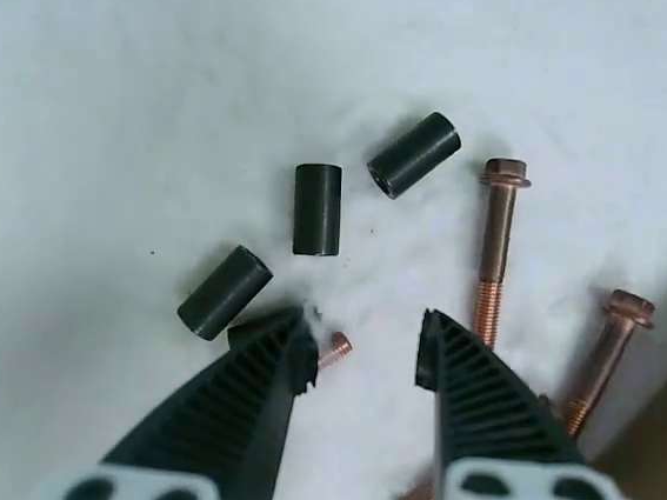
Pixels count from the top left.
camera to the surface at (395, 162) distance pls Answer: 19.6 cm.
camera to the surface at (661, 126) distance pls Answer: 21.8 cm.
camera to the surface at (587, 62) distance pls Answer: 21.7 cm.
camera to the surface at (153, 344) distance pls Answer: 21.0 cm.
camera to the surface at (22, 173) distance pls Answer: 20.7 cm.
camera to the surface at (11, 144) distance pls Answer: 20.7 cm.
